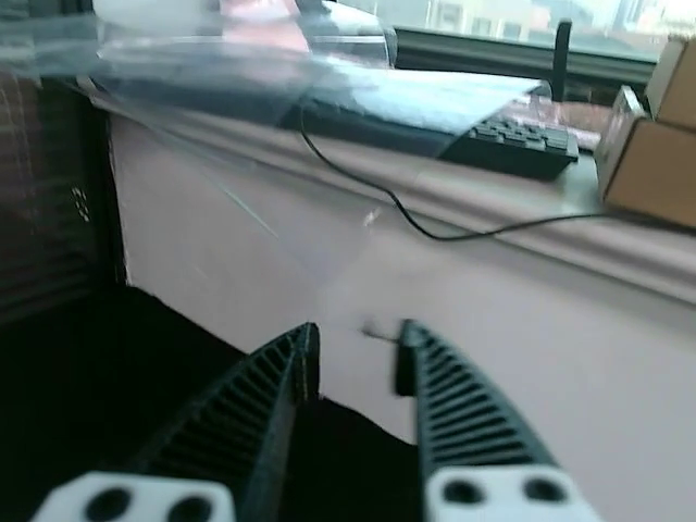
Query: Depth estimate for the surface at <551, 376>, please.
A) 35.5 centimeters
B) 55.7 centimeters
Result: A
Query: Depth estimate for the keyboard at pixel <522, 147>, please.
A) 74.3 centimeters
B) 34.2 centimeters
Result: B
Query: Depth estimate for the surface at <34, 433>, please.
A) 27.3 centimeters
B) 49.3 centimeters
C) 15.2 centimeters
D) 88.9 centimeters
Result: B
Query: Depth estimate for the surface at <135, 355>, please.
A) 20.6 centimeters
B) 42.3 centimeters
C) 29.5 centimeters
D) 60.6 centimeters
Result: D
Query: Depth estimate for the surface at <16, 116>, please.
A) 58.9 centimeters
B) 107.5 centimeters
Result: A
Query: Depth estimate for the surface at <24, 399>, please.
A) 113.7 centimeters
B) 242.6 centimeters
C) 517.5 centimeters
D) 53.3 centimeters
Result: D
